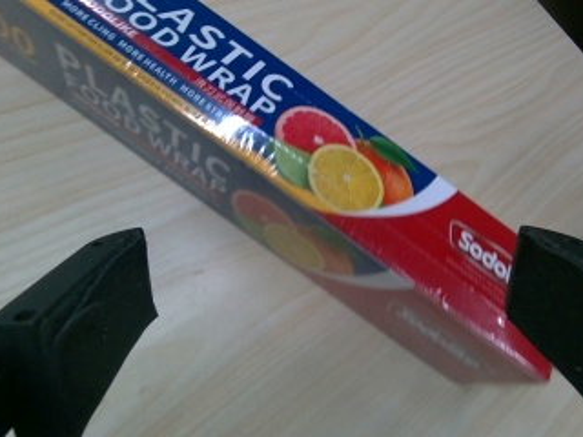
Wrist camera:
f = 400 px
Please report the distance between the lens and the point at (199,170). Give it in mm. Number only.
166
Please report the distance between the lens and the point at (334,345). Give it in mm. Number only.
180
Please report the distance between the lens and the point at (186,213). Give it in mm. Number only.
183
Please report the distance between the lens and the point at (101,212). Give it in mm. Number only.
172
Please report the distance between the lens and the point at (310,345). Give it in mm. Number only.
177
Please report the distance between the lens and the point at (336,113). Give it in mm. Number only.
162
